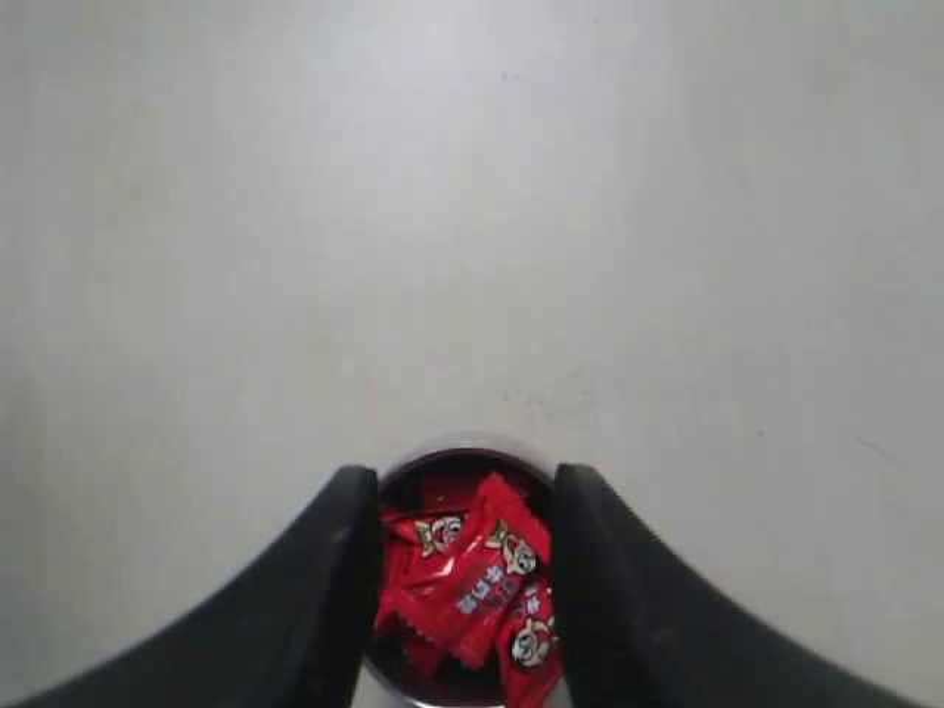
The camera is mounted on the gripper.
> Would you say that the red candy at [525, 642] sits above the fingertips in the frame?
no
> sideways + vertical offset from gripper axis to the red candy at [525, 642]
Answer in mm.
15 mm to the right / 63 mm down
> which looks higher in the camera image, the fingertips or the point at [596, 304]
the point at [596, 304]
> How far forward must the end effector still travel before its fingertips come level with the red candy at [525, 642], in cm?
3.8 cm
